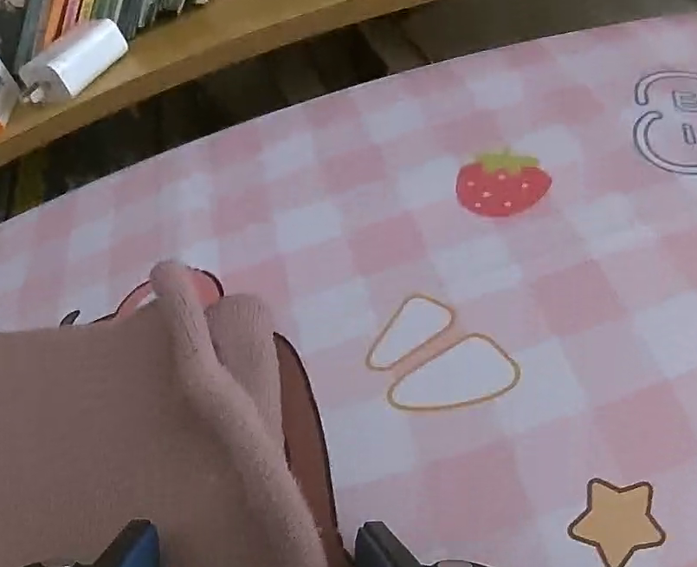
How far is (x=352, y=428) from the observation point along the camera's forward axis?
18.8cm

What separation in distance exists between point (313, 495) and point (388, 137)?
170 mm

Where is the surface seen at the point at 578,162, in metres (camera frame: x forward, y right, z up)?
(0.245, 0.092, 0.050)

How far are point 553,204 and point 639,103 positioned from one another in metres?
0.083

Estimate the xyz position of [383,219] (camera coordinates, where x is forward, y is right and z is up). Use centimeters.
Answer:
(24.9, 1.4, 2.5)

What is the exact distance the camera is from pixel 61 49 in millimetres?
324

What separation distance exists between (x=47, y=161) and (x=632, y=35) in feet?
1.495

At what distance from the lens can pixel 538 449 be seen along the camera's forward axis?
16.9cm

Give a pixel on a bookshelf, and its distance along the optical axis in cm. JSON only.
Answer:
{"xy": [188, 41], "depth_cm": 34.1}

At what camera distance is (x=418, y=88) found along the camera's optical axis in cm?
31.0

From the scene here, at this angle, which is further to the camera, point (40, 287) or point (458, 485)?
point (40, 287)

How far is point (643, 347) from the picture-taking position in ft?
0.597

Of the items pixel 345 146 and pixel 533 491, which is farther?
pixel 345 146

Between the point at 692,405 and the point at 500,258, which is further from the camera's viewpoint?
the point at 500,258

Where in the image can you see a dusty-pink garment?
(67, 457)

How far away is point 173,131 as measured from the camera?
0.501 meters

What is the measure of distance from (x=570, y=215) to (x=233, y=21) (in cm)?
22.1

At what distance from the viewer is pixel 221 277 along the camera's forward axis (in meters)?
0.251

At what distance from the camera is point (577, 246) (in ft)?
0.706
